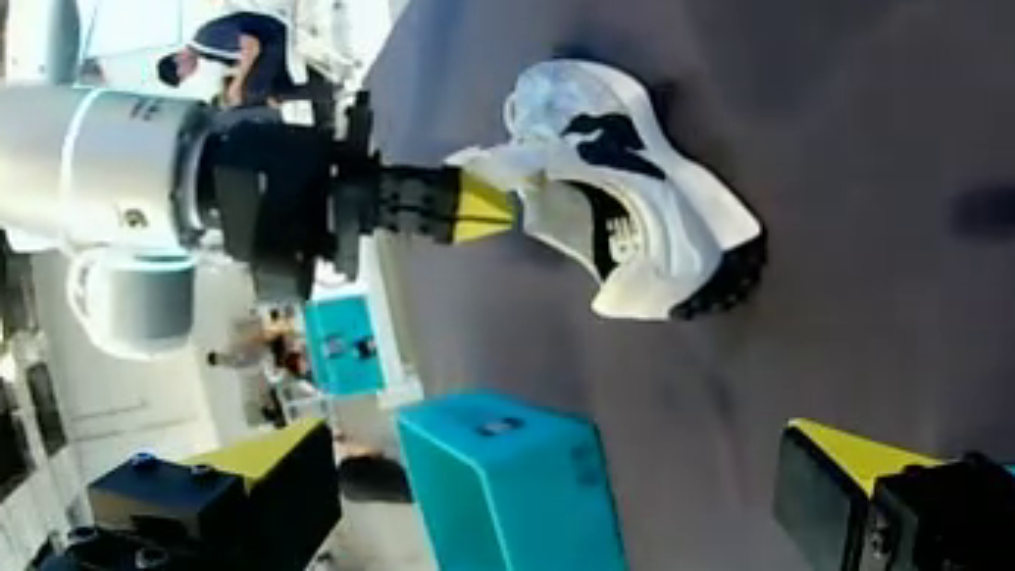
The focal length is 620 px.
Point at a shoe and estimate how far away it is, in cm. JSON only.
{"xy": [672, 248], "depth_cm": 40.6}
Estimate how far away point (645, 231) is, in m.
0.411
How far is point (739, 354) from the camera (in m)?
0.454
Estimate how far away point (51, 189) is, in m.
0.279
